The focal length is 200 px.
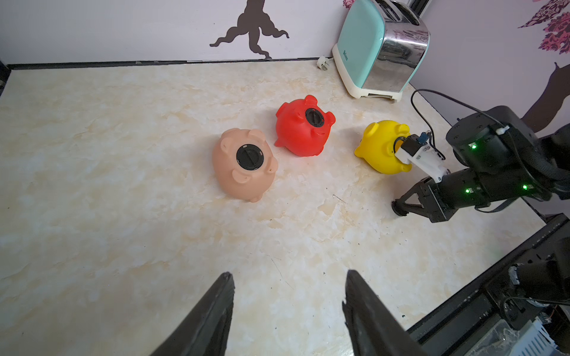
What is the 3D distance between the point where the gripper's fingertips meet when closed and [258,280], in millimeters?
253

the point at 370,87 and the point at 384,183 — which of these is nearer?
the point at 384,183

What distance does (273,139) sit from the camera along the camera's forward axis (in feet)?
1.55

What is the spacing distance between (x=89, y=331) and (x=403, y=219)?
0.54 meters

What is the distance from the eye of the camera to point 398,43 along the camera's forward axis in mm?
507

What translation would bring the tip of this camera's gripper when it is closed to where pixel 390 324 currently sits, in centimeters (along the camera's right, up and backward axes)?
(3.3, 0.4, 3.1)

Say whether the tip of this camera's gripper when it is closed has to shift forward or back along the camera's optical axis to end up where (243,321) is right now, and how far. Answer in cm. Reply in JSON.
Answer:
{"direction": "forward", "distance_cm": 19.1}

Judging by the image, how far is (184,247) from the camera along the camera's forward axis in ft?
1.05

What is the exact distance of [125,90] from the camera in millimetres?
460

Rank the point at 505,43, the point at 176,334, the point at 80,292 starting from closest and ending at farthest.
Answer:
the point at 176,334
the point at 80,292
the point at 505,43

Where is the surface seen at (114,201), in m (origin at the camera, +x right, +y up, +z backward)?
(-0.291, -0.048, -0.334)

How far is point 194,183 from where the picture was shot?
14.89 inches

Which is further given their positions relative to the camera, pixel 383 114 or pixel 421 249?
pixel 383 114

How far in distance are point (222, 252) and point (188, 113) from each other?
1.019 ft

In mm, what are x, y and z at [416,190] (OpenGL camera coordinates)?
(243, -35, -378)

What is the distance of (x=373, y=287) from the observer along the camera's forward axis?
13.56 inches

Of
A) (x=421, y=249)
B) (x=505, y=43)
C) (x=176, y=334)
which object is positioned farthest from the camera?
(x=505, y=43)

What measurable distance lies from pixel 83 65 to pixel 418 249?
2.800 feet

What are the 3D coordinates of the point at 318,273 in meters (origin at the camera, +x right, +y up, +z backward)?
(0.052, -0.165, -0.339)

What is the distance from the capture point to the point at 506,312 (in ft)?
1.15

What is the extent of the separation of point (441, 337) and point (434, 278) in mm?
86

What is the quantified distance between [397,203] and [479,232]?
209mm

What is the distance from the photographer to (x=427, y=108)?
2.218 ft

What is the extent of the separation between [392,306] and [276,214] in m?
0.24

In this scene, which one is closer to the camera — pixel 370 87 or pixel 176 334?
pixel 176 334

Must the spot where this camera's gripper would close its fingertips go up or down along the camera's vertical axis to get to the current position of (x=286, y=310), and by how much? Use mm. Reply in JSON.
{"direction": "down", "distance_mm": 149}

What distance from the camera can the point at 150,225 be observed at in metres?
0.33
